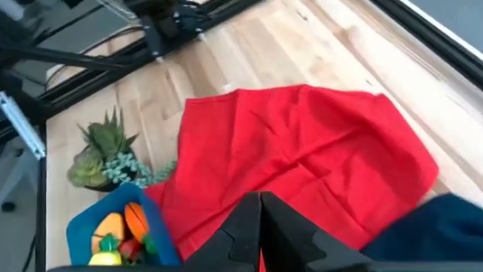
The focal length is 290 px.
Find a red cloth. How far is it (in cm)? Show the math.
Location: (320, 145)
Endpoints: (172, 176), (433, 161)
Size in the image = √((433 − 172)² + (176 − 161)²) = 261 px
Real size ≈ 37.1 cm
Distance from the camera = focal length × real size / size in the image = 290 × 37.1 / 261 = 41.2 cm
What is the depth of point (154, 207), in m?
0.447
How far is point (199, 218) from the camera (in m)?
0.440
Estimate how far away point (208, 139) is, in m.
0.509
